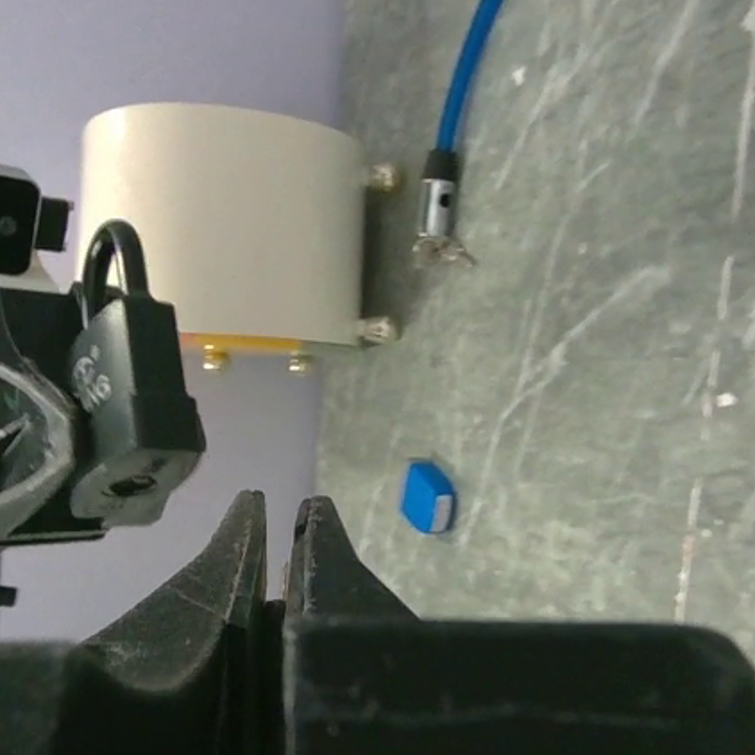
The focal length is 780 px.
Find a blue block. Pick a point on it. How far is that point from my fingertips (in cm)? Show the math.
Where the fingertips would meet: at (293, 511), depth ≈ 14.9 cm
Blue block: at (428, 505), depth ≈ 55.6 cm
Forward = object depth − fingertip depth = 55.6 − 14.9 = 40.7 cm
Right of the fingertips ≈ 8.1 cm
Down from the fingertips ≈ 4.7 cm
Distance = √(forward² + right² + down²) = √(40.7² + 8.1² + 4.7²) = 41.8 cm
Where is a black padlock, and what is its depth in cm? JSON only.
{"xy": [133, 398], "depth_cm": 20.6}
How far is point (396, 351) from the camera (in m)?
0.648
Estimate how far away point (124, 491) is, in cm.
23.3
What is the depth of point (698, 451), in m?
0.350
